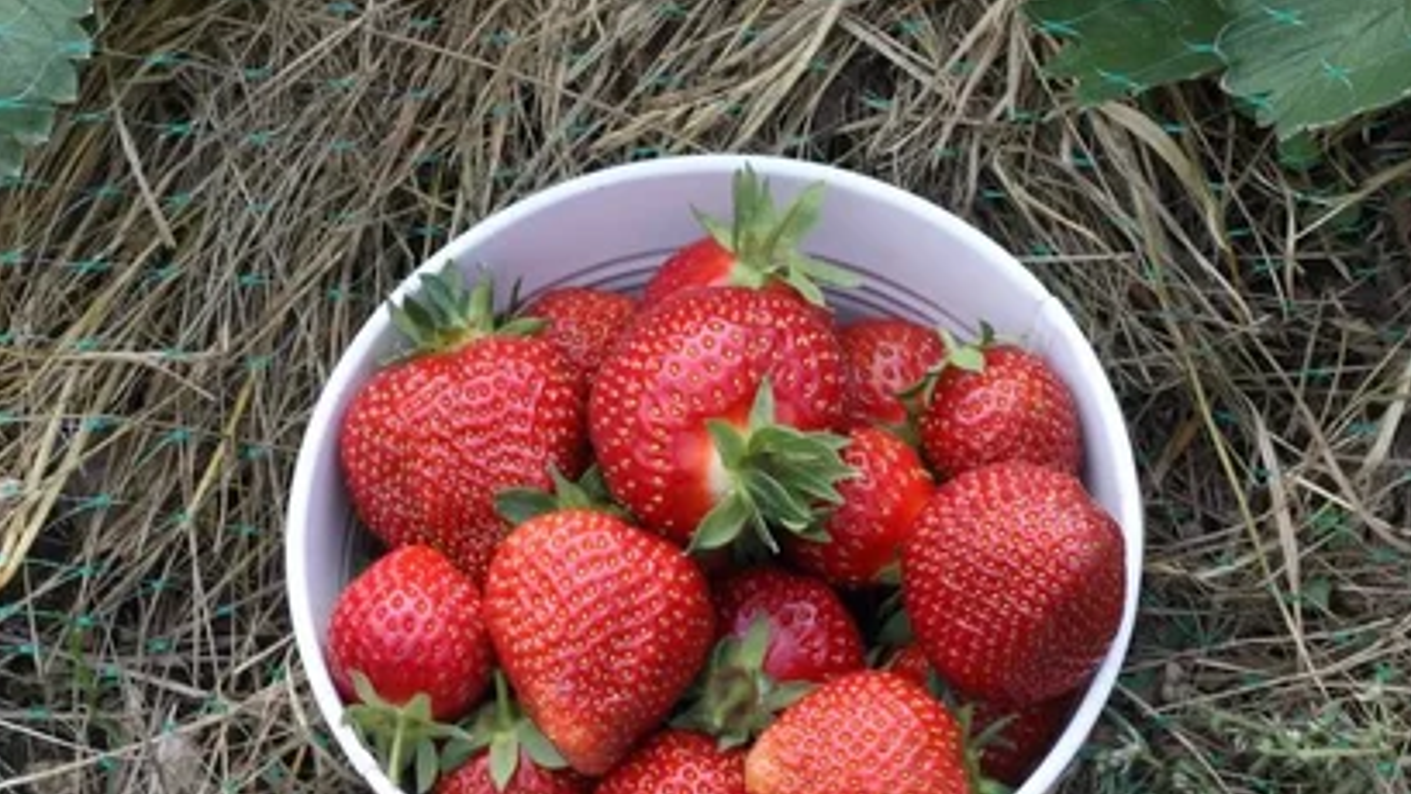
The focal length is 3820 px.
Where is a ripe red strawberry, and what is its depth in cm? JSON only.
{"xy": [460, 426], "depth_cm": 73.7}
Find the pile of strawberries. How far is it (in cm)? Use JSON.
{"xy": [715, 574], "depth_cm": 74.2}
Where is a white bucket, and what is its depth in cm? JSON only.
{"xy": [626, 253], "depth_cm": 79.5}
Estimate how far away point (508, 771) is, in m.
0.72
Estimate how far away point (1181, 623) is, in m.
0.81
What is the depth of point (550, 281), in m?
0.79
